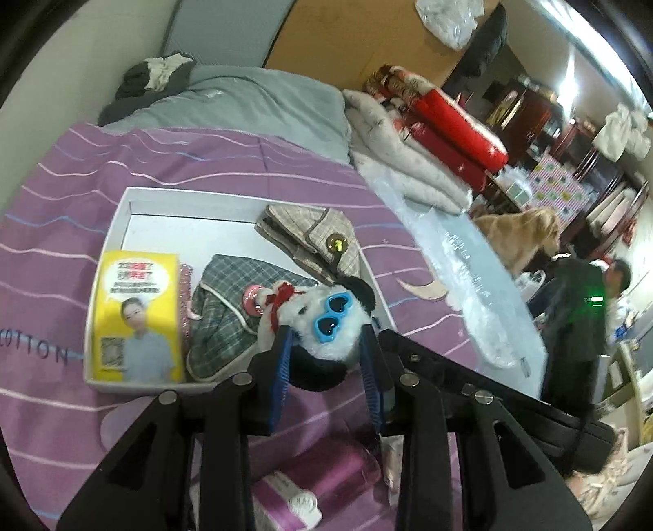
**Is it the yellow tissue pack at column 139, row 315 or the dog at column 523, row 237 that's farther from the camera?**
the dog

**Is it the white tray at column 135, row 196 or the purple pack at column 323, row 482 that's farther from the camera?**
the white tray

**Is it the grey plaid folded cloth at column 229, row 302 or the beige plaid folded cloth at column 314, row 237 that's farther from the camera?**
the beige plaid folded cloth

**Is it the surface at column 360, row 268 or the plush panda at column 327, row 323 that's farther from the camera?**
the surface at column 360, row 268

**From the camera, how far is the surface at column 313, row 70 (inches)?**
30.7 inches

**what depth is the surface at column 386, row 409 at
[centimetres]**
6.8 centimetres

